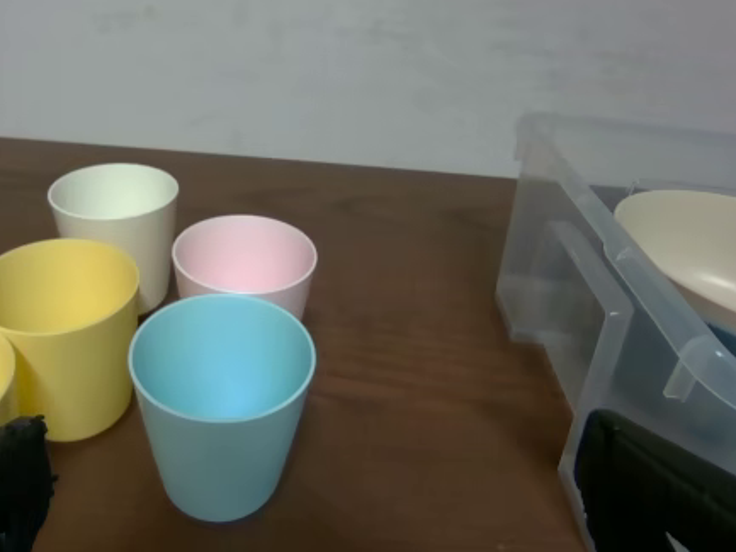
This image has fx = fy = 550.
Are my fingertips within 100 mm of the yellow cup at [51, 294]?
No.

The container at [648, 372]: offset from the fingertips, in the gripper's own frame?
Right 140 mm, down 71 mm and forward 107 mm.

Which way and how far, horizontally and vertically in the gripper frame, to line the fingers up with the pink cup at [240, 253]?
Left 38 mm and down 78 mm.

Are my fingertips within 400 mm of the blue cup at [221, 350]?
Yes.

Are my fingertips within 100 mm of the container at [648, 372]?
No.

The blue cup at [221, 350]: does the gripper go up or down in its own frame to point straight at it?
Down.

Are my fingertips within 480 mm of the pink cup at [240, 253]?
Yes.

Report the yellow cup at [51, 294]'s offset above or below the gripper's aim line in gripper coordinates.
Down 81 mm.

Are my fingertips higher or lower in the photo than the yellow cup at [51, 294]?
Lower.

